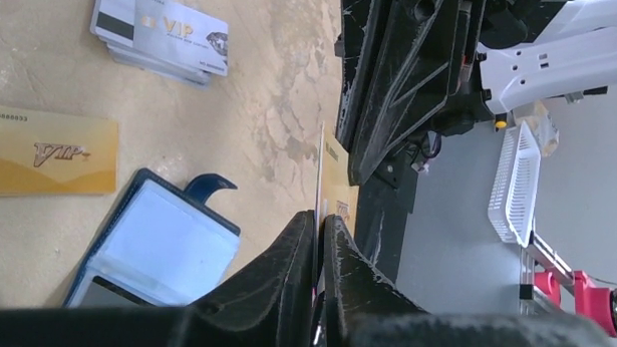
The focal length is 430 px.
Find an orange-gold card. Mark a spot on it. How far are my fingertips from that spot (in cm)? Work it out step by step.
Where the fingertips would meet: pixel (318, 221), depth ≈ 14.8 cm
Orange-gold card: pixel (29, 151), depth ≈ 27.2 cm
Forward = object depth - fingertip depth = 27.2 - 14.8 = 12.4 cm
Right of the fingertips ≈ -19.1 cm
Down from the fingertips ≈ -2.3 cm
Straight-line distance = sqrt(forward^2 + right^2 + down^2) = sqrt(12.4^2 + (-19.1)^2 + (-2.3)^2) = 22.9 cm
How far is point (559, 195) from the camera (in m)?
2.514
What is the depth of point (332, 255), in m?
0.101
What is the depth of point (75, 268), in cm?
28.7
